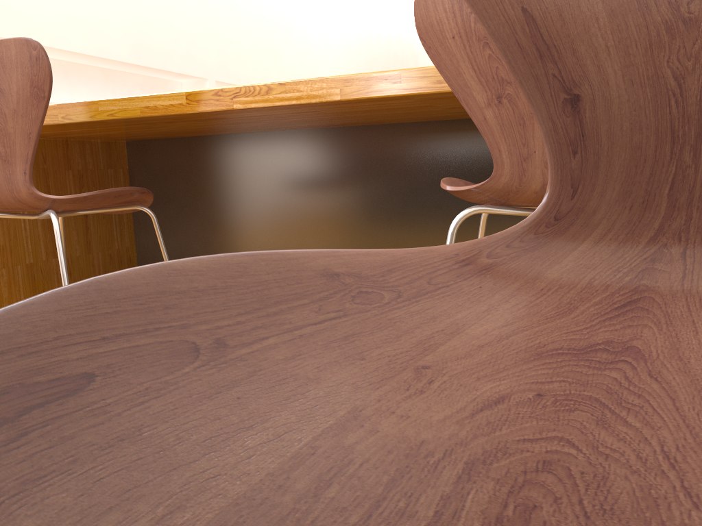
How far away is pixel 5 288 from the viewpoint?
6.01 ft

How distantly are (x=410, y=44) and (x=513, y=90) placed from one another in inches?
331

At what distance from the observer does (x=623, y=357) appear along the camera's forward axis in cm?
19

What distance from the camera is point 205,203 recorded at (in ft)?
7.23

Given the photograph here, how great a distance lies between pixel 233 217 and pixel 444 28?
146 cm

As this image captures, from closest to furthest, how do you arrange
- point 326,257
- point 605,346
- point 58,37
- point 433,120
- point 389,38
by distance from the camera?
1. point 605,346
2. point 326,257
3. point 433,120
4. point 58,37
5. point 389,38

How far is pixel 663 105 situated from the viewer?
0.79ft

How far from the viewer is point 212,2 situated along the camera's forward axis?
4.15 metres

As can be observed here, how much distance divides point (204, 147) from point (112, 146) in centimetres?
36

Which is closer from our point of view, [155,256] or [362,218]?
[362,218]

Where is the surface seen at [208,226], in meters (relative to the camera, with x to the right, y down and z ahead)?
(-0.52, -0.13, 2.22)

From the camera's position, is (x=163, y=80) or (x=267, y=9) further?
(x=267, y=9)

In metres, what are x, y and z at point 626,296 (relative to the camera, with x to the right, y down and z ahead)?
(0.10, 0.01, 0.23)

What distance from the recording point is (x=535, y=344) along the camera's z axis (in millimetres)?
197

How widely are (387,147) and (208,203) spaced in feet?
2.31

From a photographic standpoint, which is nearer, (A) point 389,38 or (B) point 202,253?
(B) point 202,253

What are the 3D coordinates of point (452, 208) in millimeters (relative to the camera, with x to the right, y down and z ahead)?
(313, -169, 1881)

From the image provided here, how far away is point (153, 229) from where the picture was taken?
90.9 inches

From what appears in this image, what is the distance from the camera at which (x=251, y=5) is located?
462cm

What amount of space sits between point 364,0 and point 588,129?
761 cm

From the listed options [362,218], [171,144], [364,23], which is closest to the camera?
[362,218]

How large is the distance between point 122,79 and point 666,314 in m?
3.93

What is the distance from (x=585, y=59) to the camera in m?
0.25
